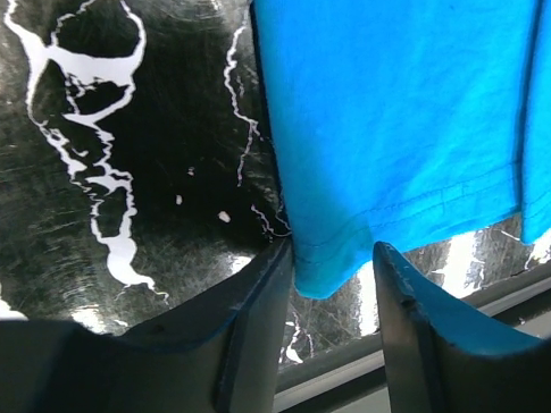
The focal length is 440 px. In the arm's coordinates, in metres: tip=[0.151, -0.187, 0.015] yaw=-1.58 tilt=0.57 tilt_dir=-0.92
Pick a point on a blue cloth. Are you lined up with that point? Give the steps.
Blue cloth: pixel (397, 24)
Spot straight below the gripper: (326, 250)
Gap right in the image ≈ 0.025 m
Gap up in the image ≈ 0.071 m
Image right, in the arm's axes = (cos(yaw), sin(yaw)) = (cos(-1.58), sin(-1.58)) = (-0.009, -1.000)
Image up, in the arm's axes = (-sin(yaw), cos(yaw)) = (1.000, -0.009)
Move = gap right * image right + gap up * image up = 0.025 * (-0.009, -1.000) + 0.071 * (1.000, -0.009) = (0.071, -0.026) m
Target = tip + move = (0.151, -0.187) + (0.071, -0.026) = (0.222, -0.213) m
Distance to move = sqrt(0.071^2 + (-0.026)^2) = 0.076 m
Lined up (within 0.02 m)? 0.076 >= 0.02, so no
